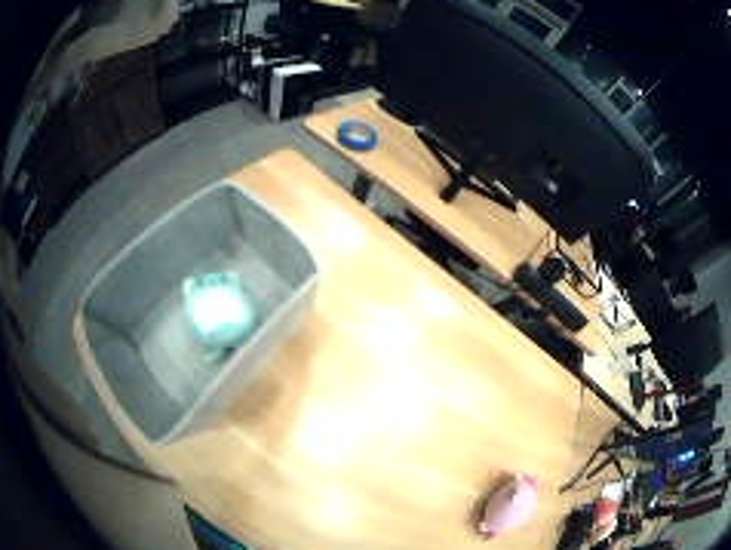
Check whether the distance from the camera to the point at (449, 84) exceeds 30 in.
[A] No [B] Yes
[A]
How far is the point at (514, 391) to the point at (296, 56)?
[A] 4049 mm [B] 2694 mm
[B]
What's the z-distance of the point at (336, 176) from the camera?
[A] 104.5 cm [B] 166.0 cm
[B]
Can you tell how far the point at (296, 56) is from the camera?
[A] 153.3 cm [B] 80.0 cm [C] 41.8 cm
[A]
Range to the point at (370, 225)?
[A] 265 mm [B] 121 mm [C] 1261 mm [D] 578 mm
[D]
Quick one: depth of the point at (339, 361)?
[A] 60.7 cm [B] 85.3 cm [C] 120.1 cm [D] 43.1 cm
[D]
